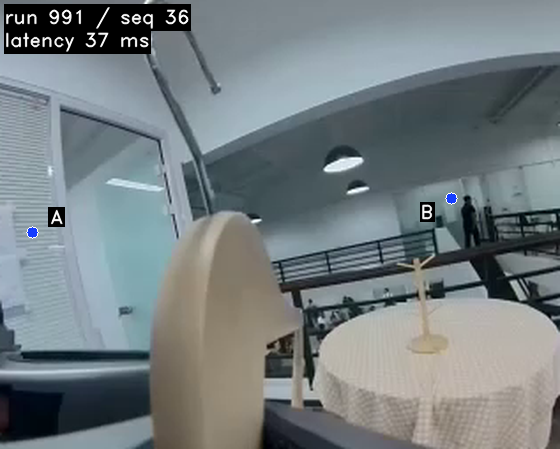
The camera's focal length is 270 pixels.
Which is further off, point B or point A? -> Point B
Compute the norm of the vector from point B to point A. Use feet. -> Roughly 27.7 ft
